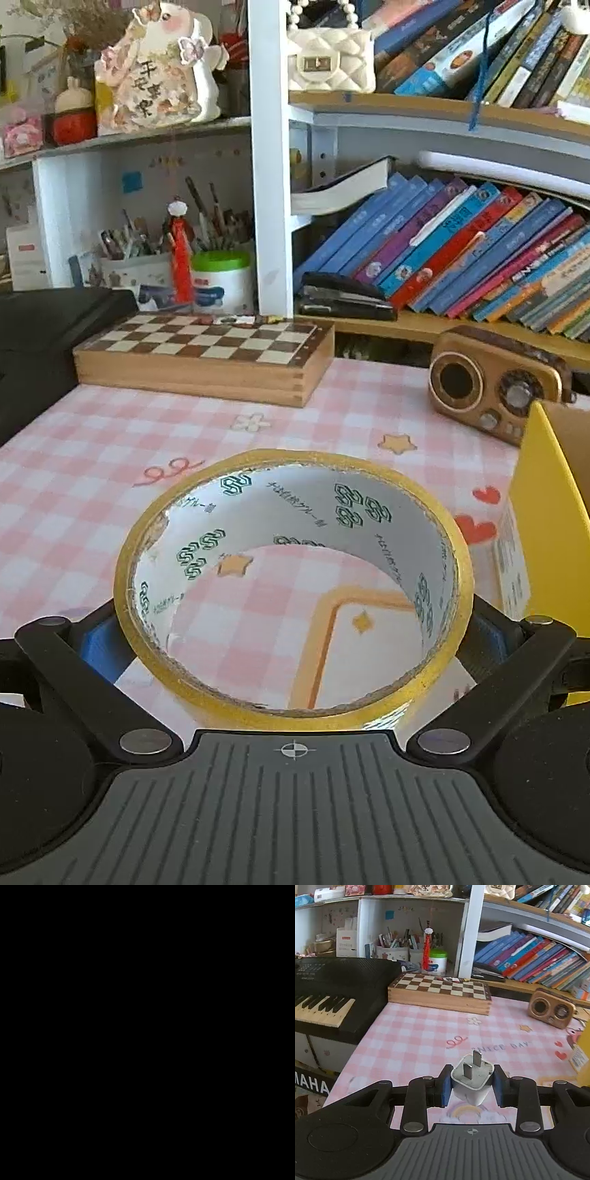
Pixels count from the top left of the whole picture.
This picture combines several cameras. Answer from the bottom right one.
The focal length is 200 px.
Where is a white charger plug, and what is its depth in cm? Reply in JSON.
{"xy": [472, 1082], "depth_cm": 12.5}
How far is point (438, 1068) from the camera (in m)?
0.349
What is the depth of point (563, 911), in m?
0.594
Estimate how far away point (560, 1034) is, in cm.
52.7
